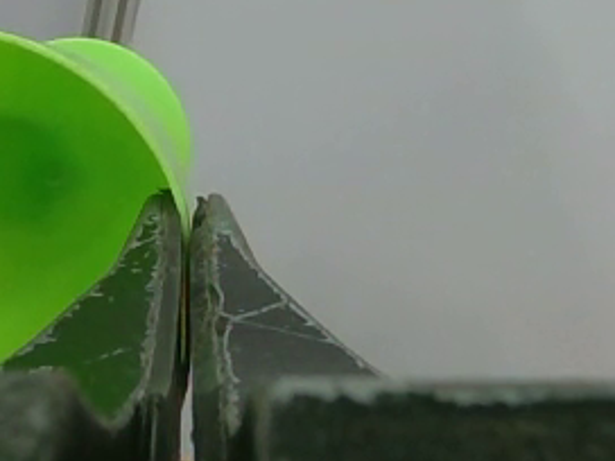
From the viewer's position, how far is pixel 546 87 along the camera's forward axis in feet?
1.669

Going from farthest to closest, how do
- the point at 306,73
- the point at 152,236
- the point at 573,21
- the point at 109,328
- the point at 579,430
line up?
the point at 306,73 > the point at 573,21 > the point at 152,236 > the point at 109,328 > the point at 579,430

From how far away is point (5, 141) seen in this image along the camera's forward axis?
6.84 inches

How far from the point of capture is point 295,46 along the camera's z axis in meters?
0.621

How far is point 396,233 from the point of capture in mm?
588

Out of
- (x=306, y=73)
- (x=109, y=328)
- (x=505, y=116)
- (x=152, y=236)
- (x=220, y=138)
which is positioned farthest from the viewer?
(x=220, y=138)

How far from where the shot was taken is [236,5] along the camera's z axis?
25.61 inches

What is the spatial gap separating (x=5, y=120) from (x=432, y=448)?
0.154 m

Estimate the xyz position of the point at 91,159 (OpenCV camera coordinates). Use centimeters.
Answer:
(-4.5, -1.5, 18.2)

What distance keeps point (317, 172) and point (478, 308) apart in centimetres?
14.4

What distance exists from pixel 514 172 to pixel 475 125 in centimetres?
3.6

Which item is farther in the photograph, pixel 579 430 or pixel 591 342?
pixel 591 342

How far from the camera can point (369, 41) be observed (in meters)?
0.579

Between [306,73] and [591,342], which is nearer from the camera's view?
[591,342]

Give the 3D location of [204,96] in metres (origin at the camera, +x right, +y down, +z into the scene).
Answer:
(-0.081, -0.106, 0.686)

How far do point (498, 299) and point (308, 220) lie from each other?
0.487 ft

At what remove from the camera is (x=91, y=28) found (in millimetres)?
720

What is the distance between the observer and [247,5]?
0.644 metres

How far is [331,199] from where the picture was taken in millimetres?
620

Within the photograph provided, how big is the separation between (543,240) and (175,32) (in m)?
0.337

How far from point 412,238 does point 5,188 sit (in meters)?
0.424

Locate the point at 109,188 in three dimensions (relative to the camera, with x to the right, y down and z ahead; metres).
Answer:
(-0.042, -0.009, 0.185)

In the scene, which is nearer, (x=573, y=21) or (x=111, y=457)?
(x=111, y=457)
